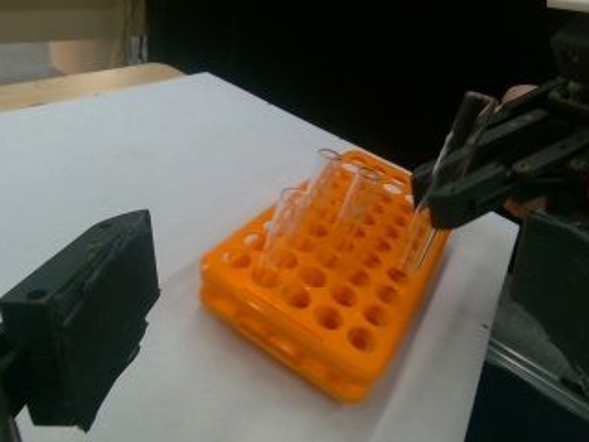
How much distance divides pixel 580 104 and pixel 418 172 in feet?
0.296

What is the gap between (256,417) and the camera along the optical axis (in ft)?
0.742

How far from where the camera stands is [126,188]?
0.358 meters

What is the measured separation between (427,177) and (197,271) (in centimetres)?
18.1

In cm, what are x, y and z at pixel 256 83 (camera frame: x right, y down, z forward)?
(-13.1, -47.4, 137.9)

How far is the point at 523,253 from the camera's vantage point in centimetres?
9.0

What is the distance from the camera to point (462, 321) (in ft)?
1.081

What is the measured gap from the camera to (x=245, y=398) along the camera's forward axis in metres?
0.233

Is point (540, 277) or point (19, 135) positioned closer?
point (540, 277)

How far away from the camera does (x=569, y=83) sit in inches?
8.74

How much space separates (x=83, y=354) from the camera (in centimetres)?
6.9

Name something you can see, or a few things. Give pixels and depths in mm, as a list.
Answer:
- white table (87, 157): 380 mm
- orange rack (317, 304): 237 mm
- test tube (437, 181): 201 mm

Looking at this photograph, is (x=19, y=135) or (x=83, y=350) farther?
(x=19, y=135)

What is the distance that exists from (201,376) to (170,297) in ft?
0.209

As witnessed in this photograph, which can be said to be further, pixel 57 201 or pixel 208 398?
pixel 57 201

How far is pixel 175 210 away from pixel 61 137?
15.5 cm

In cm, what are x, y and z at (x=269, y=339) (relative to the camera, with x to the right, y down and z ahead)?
(-1.5, 7.2, 24.3)

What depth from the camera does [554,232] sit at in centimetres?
8.2
